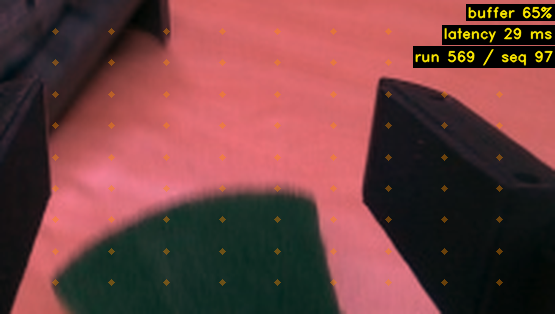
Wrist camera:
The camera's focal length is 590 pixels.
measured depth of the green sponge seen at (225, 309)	14.8 centimetres
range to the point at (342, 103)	22.7 centimetres
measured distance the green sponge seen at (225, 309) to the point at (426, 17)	16.2 centimetres
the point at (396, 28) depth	25.2 centimetres
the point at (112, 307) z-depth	14.8 centimetres
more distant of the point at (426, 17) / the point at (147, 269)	the point at (426, 17)
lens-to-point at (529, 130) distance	22.7 centimetres
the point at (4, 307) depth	7.3 centimetres
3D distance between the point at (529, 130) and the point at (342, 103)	6.4 centimetres
